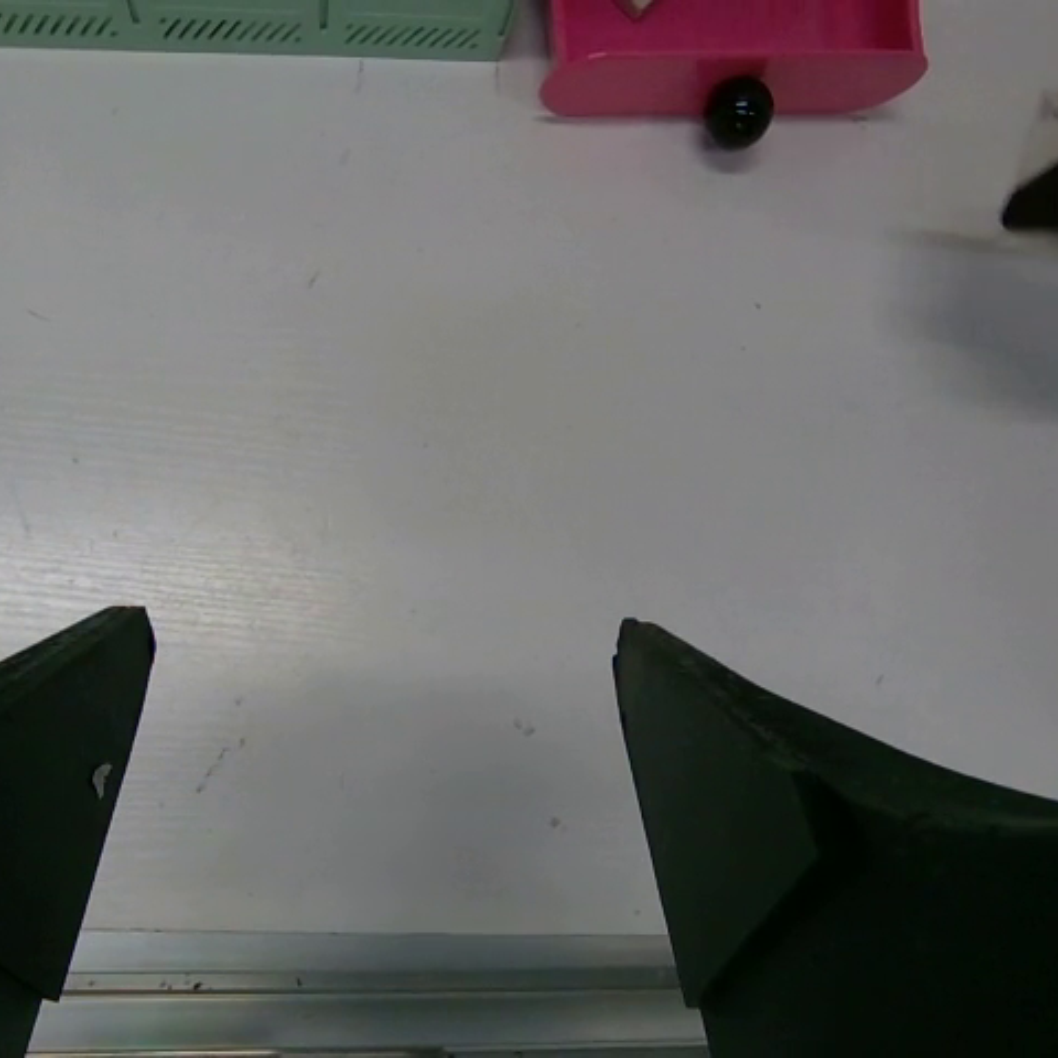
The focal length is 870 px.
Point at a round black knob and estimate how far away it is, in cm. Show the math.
Location: (743, 104)
Opposite edges: (739, 78), (739, 148)
Size in the image = 148 - 78 = 70 px
True size: about 2.9 cm
Distance = focal length * true size / size in the image = 870 * 2.9 / 70 = 36.0 cm
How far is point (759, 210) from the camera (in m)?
0.41
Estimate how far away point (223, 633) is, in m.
0.35
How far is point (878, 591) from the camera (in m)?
0.39
